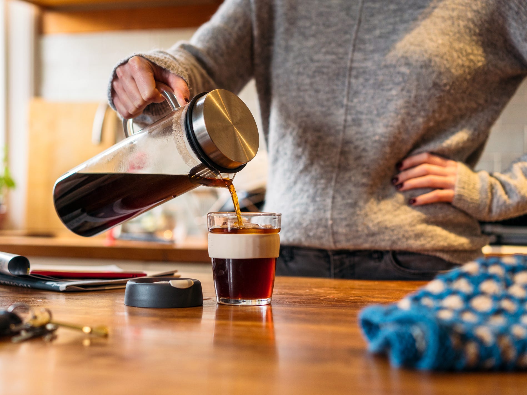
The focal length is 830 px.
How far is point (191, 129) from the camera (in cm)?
90.8
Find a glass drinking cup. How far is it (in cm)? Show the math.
Position in the image: (244, 256)
Endpoints: (244, 213), (244, 304)
Size in the image = 304 - 213 = 91 px
Real size ≈ 10.2 cm
Distance = focal length × real size / size in the image = 830 × 10.2 / 91 = 93.0 cm
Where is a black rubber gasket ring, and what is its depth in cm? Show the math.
Position in the image: (196, 144)
Endpoints: (188, 104), (219, 171)
Size in the image = √((219 - 188)² + (171 - 104)²) = 74 px
Real size ≈ 8.2 cm
Distance = focal length × real size / size in the image = 830 × 8.2 / 74 = 92.0 cm
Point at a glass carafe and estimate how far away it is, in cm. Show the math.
Position in the image: (159, 161)
Endpoints: (58, 214), (250, 114)
Size in the image = √((250 - 58)² + (214 - 114)²) = 216 px
Real size ≈ 25.3 cm
Distance = focal length × real size / size in the image = 830 × 25.3 / 216 = 97.2 cm
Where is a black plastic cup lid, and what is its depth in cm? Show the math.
Position in the image: (163, 292)
Endpoints: (124, 292), (202, 292)
Size in the image = 202 - 124 = 78 px
Real size ≈ 8.5 cm
Distance = focal length × real size / size in the image = 830 × 8.5 / 78 = 90.4 cm
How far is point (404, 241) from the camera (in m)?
1.253
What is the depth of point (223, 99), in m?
0.930
